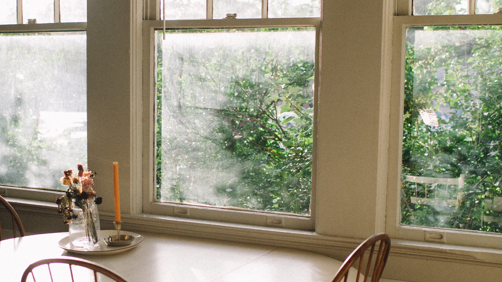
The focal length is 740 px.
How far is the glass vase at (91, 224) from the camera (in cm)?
295.7
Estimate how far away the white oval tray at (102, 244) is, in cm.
291.8
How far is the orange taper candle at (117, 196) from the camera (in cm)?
299.6
